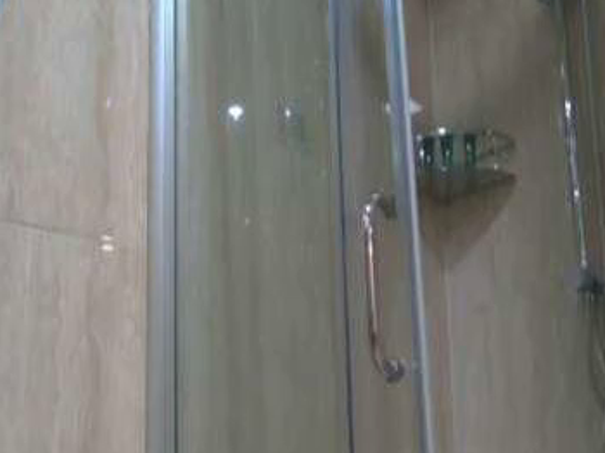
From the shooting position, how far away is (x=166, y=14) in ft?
3.204

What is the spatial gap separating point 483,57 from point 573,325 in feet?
1.923

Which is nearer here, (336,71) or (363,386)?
(363,386)

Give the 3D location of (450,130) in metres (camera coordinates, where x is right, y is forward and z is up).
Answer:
(0.404, 1.523, 0.193)

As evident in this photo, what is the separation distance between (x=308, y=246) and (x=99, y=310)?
0.345 metres

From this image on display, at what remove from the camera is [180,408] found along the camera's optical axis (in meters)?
0.808

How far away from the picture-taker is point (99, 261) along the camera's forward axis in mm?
838

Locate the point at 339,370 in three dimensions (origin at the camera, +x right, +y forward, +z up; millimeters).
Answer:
(42, 601, -117)

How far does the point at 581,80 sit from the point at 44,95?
1102mm

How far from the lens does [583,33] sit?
1.292 m

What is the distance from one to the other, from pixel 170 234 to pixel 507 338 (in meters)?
0.827

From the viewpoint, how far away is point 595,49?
1.270 meters

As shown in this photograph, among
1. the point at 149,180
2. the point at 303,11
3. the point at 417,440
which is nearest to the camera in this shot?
the point at 417,440

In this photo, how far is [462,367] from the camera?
1368 mm

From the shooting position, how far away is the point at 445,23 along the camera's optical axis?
5.246 ft

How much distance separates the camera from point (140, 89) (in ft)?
3.081

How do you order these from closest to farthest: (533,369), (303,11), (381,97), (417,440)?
(417,440) → (381,97) → (303,11) → (533,369)

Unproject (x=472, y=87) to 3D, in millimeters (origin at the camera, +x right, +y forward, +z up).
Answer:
(455, 1495, 274)

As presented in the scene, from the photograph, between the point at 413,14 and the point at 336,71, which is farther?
the point at 413,14

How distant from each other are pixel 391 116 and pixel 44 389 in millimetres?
524

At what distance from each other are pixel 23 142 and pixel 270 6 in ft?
1.198

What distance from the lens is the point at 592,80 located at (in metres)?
1.260

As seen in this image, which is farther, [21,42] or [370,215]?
[21,42]
